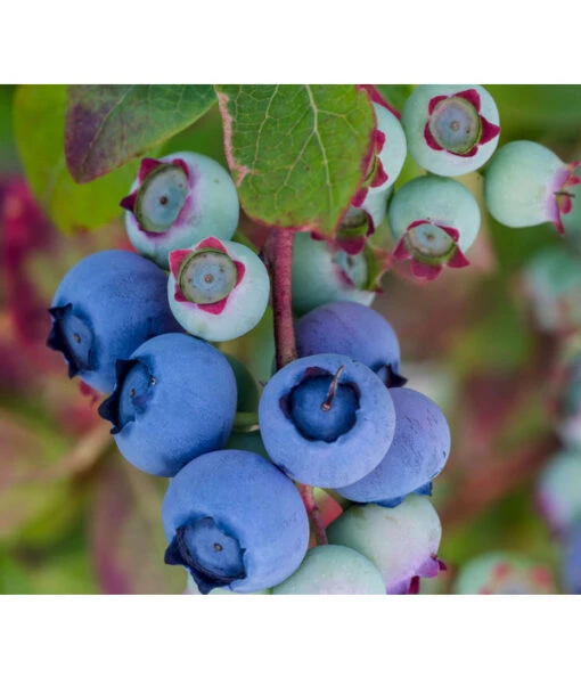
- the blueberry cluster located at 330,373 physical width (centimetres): 5.6
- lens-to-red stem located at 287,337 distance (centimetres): 13.3
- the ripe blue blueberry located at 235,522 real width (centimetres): 1.5
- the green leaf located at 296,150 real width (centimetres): 1.7
